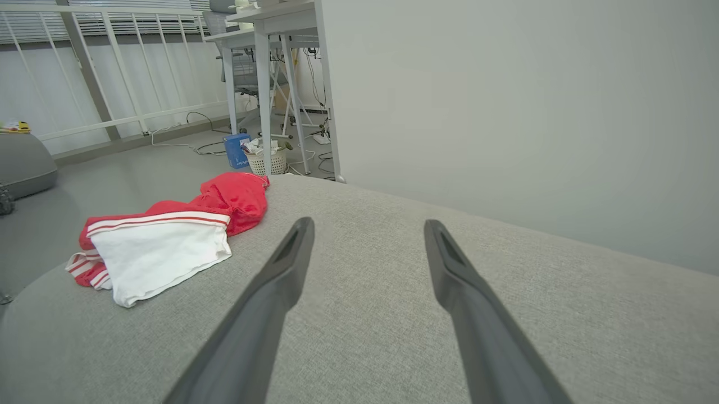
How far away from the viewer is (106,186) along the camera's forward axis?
174.1 centimetres

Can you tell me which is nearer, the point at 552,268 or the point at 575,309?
the point at 575,309

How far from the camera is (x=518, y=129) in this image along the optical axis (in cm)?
51.6

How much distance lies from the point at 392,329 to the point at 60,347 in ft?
1.103

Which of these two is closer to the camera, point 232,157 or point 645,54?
point 645,54

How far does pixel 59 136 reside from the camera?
7.033 feet

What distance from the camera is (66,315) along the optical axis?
0.973ft

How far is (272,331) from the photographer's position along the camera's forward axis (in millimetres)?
72

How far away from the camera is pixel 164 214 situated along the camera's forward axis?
35.9 centimetres

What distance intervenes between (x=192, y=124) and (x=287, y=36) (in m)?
2.003

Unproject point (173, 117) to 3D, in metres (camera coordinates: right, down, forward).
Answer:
(-1.864, -0.849, 2.727)

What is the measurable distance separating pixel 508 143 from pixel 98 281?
679mm

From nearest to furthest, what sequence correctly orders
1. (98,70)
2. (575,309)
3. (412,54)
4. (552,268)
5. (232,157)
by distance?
(575,309) → (552,268) → (412,54) → (232,157) → (98,70)

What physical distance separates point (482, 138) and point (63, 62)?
10.325 feet

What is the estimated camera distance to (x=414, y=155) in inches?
27.07

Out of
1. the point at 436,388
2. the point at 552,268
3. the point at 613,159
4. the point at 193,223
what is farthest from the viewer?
the point at 613,159

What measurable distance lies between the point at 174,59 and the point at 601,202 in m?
3.376

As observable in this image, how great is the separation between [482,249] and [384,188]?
0.485m

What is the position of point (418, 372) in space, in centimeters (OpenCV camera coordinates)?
(4.5, 12.8, 20.5)

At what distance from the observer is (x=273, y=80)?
2.529 m

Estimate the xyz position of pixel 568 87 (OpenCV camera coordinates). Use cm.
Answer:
(34.5, -18.9, 44.4)

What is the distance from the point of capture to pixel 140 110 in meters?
2.486

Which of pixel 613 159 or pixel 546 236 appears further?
pixel 613 159
